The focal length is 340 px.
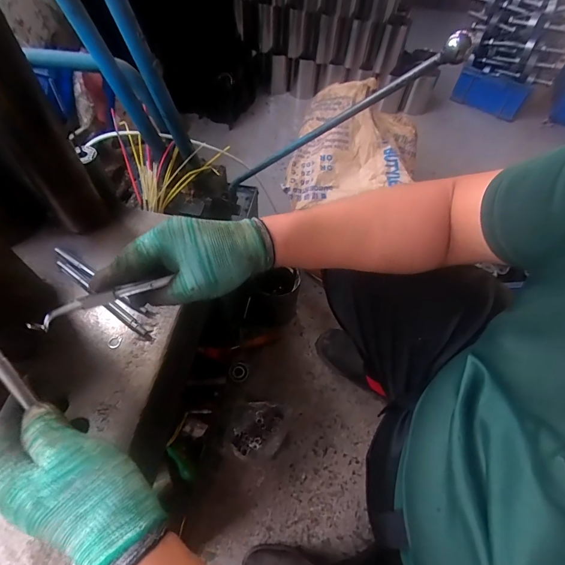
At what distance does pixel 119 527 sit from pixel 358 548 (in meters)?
0.634

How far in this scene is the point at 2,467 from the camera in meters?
0.229

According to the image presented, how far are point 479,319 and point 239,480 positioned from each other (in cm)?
57.2

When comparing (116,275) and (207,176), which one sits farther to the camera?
(207,176)

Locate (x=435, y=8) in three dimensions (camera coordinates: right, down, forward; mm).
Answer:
(960, -1716, 2155)

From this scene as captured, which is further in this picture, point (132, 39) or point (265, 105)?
point (265, 105)

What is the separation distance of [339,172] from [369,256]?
56.5 cm

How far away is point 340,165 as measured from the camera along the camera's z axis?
0.903 meters

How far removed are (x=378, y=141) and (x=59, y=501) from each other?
92.0 centimetres

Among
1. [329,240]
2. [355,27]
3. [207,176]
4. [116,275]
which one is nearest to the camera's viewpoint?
[116,275]

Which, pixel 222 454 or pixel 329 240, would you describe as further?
pixel 222 454

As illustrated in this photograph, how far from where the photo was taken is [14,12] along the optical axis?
3.328 feet

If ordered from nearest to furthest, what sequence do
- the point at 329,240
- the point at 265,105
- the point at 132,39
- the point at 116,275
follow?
the point at 116,275
the point at 329,240
the point at 132,39
the point at 265,105

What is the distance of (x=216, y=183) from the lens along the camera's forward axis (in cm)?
70.2

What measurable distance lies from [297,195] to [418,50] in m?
1.118

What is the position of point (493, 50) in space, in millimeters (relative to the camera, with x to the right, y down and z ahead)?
(816, -900, 1332)

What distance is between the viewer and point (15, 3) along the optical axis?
1.003m

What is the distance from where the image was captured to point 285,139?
1397 millimetres

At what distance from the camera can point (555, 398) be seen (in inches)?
9.30

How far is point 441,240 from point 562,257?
135mm

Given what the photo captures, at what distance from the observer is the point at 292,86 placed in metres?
1.510

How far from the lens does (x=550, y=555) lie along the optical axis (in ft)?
0.711

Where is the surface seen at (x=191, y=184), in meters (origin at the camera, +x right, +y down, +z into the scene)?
(-0.173, -0.186, 0.653)
